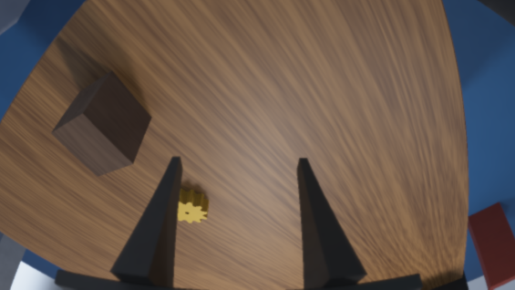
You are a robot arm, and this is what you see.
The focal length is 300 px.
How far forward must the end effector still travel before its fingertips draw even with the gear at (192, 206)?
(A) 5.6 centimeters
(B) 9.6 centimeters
B
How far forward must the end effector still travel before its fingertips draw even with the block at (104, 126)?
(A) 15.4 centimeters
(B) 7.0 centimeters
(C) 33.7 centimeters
B
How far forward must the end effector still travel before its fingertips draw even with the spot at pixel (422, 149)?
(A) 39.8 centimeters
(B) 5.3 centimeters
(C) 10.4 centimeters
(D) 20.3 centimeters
C
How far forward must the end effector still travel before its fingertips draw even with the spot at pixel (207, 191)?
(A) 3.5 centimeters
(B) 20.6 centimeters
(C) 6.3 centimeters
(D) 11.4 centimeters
D
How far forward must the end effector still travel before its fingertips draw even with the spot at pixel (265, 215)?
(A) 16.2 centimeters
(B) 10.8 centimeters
B
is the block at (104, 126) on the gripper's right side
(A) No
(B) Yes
A
